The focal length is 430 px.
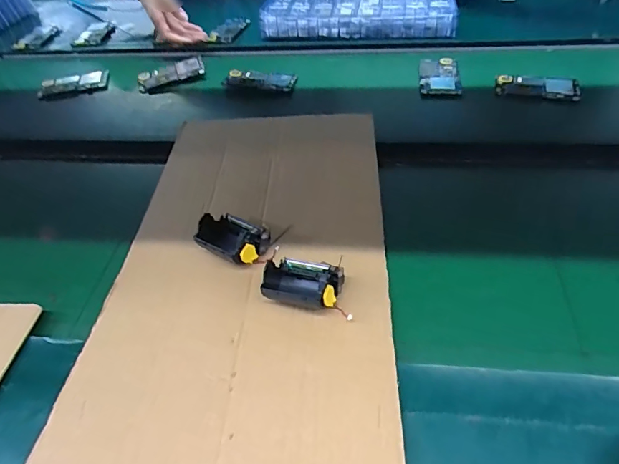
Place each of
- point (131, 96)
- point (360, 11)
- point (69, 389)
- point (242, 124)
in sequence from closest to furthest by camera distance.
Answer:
1. point (69, 389)
2. point (242, 124)
3. point (131, 96)
4. point (360, 11)

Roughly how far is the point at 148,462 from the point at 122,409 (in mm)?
52

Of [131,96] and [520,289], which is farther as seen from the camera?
[131,96]

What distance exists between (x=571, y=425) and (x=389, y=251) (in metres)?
0.228

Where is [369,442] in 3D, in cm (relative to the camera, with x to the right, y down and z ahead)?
(4.7, 16.4, 33.9)

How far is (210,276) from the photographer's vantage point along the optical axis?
0.476m

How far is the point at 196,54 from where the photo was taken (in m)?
0.836

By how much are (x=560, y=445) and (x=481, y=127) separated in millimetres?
463

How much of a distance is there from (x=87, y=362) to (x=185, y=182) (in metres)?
0.259

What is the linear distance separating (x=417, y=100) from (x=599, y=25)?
0.668 meters

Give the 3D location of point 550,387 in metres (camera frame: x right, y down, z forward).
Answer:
(0.203, 0.130, 0.361)

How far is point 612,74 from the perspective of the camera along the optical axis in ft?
2.298

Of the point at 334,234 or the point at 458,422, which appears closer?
the point at 458,422

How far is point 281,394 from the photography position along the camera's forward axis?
14.60 inches

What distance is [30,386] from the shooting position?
0.400 meters

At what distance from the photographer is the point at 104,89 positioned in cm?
79.6

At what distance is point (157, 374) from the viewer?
1.289ft

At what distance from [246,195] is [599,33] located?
1.003 metres

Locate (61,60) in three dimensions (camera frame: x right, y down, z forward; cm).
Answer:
(-48.7, -33.8, 86.3)

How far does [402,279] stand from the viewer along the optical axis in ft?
1.491

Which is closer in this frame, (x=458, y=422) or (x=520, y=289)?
(x=458, y=422)

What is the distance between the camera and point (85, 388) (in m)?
0.392

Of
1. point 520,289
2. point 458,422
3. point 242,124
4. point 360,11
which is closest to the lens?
point 458,422
